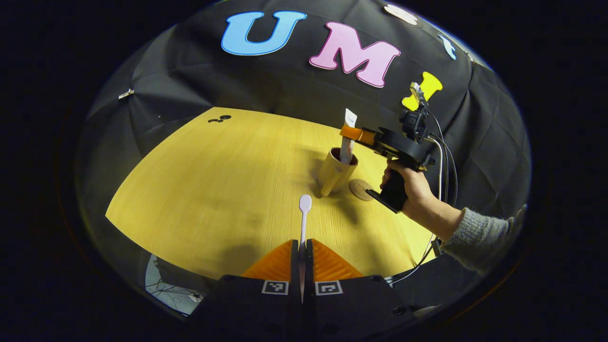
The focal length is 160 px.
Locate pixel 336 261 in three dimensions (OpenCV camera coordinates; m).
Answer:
(0.025, 0.075, 0.098)

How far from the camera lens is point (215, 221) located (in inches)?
9.81

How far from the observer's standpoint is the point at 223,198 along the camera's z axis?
29.3 cm

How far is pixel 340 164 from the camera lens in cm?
33.2

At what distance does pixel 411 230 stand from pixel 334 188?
0.312 metres

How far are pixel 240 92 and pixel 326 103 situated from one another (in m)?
0.406

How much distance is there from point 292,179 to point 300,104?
45.2 cm

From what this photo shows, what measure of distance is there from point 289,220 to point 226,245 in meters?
0.139

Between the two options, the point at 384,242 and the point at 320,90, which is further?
the point at 320,90

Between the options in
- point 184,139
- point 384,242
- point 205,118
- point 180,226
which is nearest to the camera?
point 180,226

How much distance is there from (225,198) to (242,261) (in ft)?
0.508

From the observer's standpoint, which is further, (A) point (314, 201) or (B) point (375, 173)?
(B) point (375, 173)

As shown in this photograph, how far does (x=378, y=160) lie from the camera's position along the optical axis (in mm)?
623

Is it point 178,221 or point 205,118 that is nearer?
point 178,221

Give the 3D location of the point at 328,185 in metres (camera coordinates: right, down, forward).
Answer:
(0.056, 0.028, 0.336)

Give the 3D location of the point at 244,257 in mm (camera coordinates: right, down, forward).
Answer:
(-102, 163, 216)

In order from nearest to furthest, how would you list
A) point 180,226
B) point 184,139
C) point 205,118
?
point 180,226 → point 184,139 → point 205,118

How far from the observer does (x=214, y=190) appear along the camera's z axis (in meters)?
0.300

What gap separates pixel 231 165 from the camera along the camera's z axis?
373 millimetres

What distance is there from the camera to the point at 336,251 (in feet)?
0.878

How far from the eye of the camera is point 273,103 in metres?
0.632

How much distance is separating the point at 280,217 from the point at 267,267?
0.217 metres

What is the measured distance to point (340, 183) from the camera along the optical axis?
373 mm
